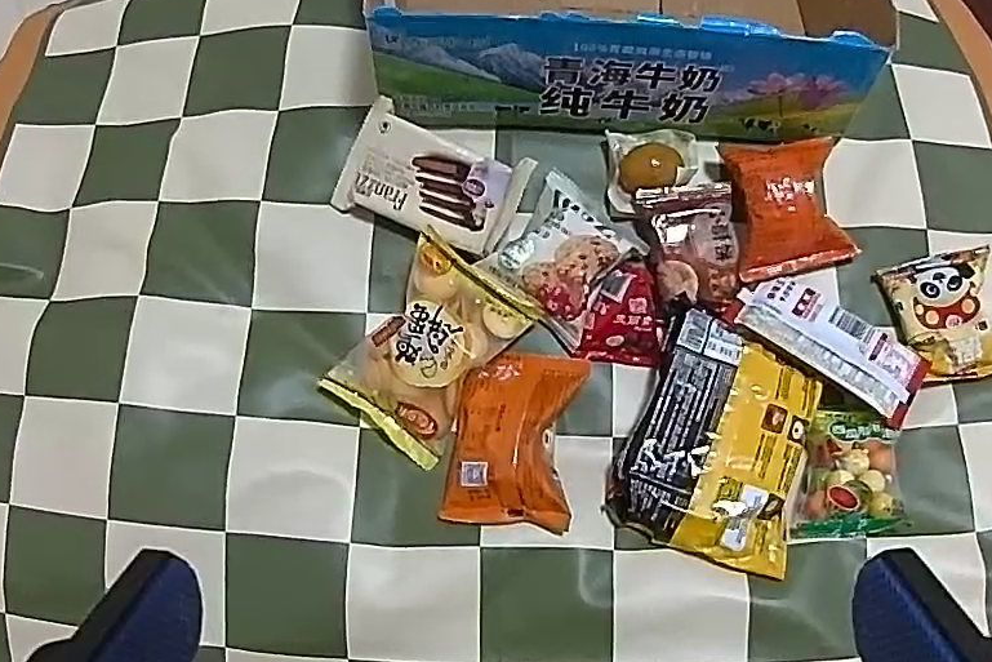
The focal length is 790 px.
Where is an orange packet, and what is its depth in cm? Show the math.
Location: (514, 439)
Edge pixels: (503, 523), (527, 353)
Size in the image = sqrt((527 - 503)^2 + (523 - 353)^2) = 172 px
Actual size: about 9.4 cm
Distance from the camera = focal length * actual size / size in the image = 790 * 9.4 / 172 = 43.2 cm
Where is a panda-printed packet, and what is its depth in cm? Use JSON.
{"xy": [952, 303], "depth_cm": 44.8}
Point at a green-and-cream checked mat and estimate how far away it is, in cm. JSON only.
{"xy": [130, 244], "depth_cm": 44.7}
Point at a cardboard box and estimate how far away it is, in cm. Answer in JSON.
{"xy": [621, 78], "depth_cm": 43.0}
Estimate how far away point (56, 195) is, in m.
0.46
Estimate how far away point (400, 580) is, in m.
0.40
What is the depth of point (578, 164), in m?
0.47
